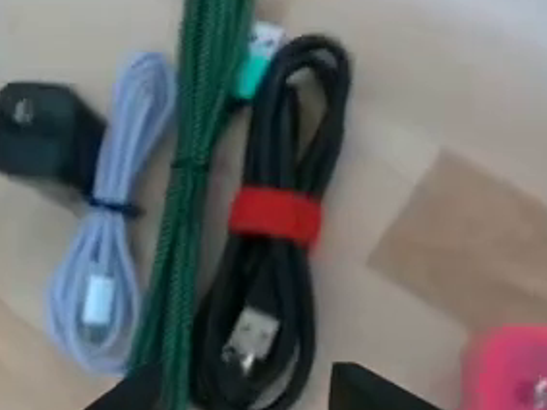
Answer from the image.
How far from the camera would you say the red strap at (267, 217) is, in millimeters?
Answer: 193 mm
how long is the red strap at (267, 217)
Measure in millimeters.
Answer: 28 mm
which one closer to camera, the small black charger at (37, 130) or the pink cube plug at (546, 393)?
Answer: the pink cube plug
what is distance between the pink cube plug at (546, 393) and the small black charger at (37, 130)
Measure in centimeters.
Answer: 17 cm
